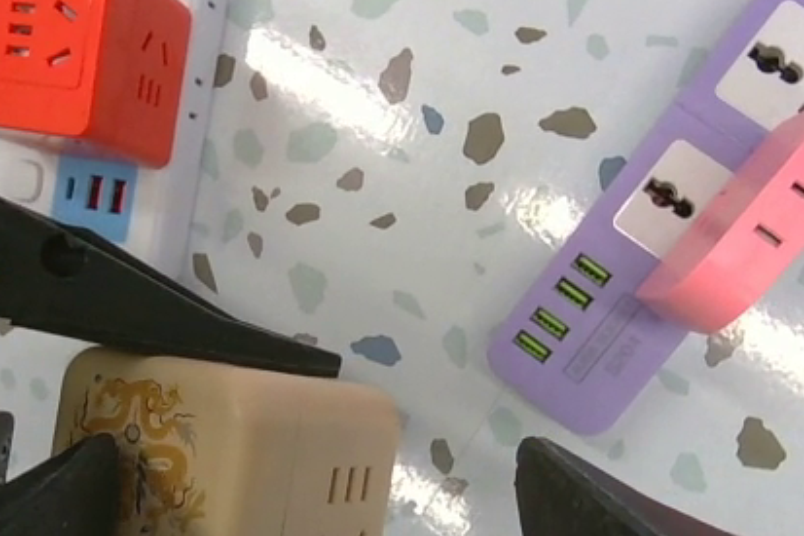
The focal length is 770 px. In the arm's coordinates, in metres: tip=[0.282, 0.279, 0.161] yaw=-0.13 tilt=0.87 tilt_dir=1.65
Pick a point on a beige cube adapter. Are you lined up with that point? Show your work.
Beige cube adapter: at (255, 470)
Going straight down, the gripper lands at: (319, 456)
Gap right in the picture ~ -0.008 m
Gap up in the picture ~ -0.001 m
Picture right, in the arm's axes = (cos(yaw), sin(yaw)) = (cos(-0.13), sin(-0.13)) = (0.992, -0.130)
Picture up, in the arm's axes = (-sin(yaw), cos(yaw)) = (0.130, 0.992)
Move = gap right * picture right + gap up * picture up = -0.008 * (0.992, -0.130) + (-0.001) * (0.130, 0.992) = (-0.008, 0.000) m
Target = tip + move = (0.282, 0.279) + (-0.008, 0.000) = (0.274, 0.279) m
Distance to move = sqrt((-0.008)**2 + 0.000**2) = 0.008 m
Lined up (within 0.02 m)? 0.008 < 0.02, so yes
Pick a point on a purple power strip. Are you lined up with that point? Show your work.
Purple power strip: at (579, 361)
Going straight down, the gripper lands at: (319, 456)
Gap right in the picture ~ 0.058 m
Gap up in the picture ~ 0.016 m
Picture right, in the arm's axes = (cos(yaw), sin(yaw)) = (cos(-0.13), sin(-0.13)) = (0.992, -0.130)
Picture up, in the arm's axes = (-sin(yaw), cos(yaw)) = (0.130, 0.992)
Move = gap right * picture right + gap up * picture up = 0.058 * (0.992, -0.130) + 0.016 * (0.130, 0.992) = (0.060, 0.008) m
Target = tip + move = (0.282, 0.279) + (0.060, 0.008) = (0.342, 0.287) m
Distance to move = sqrt(0.060**2 + 0.008**2) = 0.061 m
Lined up (within 0.02 m)? 0.061 >= 0.02, so no
